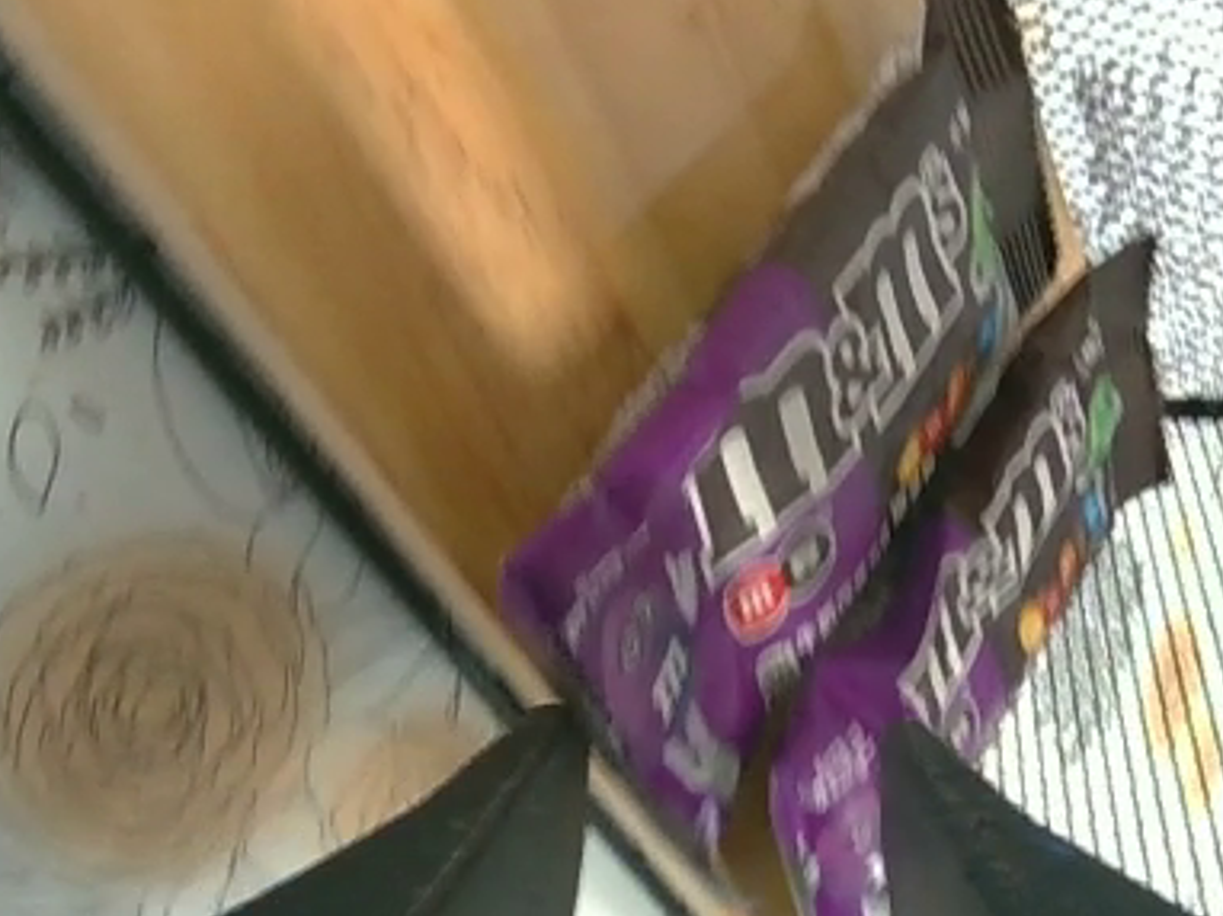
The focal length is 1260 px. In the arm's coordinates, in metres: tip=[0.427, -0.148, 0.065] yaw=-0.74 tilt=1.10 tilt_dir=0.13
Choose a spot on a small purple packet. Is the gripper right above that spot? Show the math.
Small purple packet: at (1067, 440)
Going straight down, the gripper lands at: (662, 733)
Offset right in the image ~ 0.091 m
Offset up in the image ~ 0.037 m
Image right, in the arm's axes = (cos(yaw), sin(yaw)) = (cos(-0.74), sin(-0.74)) = (0.738, -0.674)
Image up, in the arm's axes = (-sin(yaw), cos(yaw)) = (0.674, 0.738)
Move = offset right * image right + offset up * image up = 0.091 * (0.738, -0.674) + 0.037 * (0.674, 0.738) = (0.092, -0.034) m
Goal = tip + move = (0.427, -0.148) + (0.092, -0.034) = (0.519, -0.182) m
Length of the move = sqrt(0.092**2 + (-0.034)**2) = 0.098 m
Lined up (within 0.02 m)? 0.098 >= 0.02, so no
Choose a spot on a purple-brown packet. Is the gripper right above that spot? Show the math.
Purple-brown packet: at (689, 574)
Going straight down, the gripper lands at: (662, 733)
Offset right in the image ~ 0.002 m
Offset up in the image ~ 0.020 m
Image right, in the arm's axes = (cos(yaw), sin(yaw)) = (cos(-0.74), sin(-0.74)) = (0.738, -0.674)
Image up, in the arm's axes = (-sin(yaw), cos(yaw)) = (0.674, 0.738)
Move = offset right * image right + offset up * image up = 0.002 * (0.738, -0.674) + 0.020 * (0.674, 0.738) = (0.015, 0.013) m
Goal = tip + move = (0.427, -0.148) + (0.015, 0.013) = (0.442, -0.135) m
Length of the move = sqrt(0.015**2 + 0.013**2) = 0.01985 m
Lined up (within 0.02 m)? 0.01985 < 0.02, so yes
